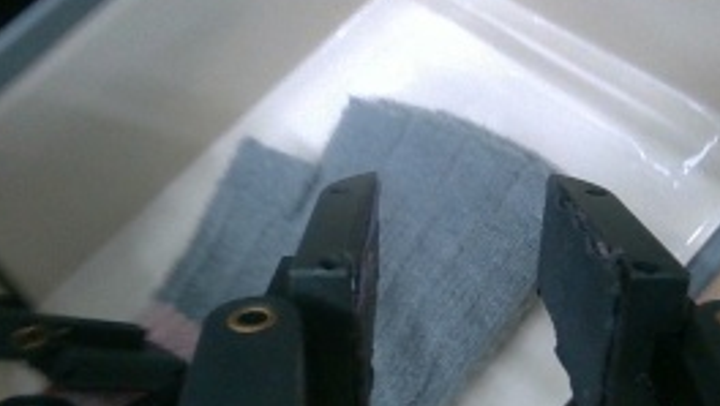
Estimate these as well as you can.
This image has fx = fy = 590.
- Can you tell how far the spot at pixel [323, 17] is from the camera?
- 0.255 m
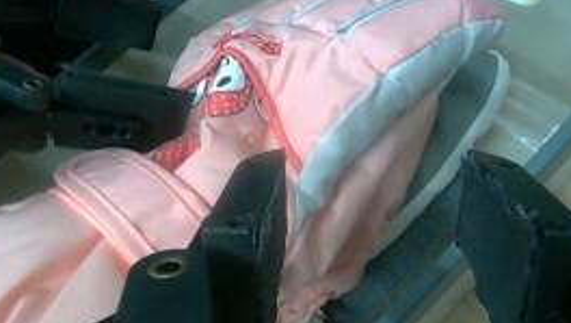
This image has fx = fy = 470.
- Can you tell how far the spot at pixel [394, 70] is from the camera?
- 0.151 m
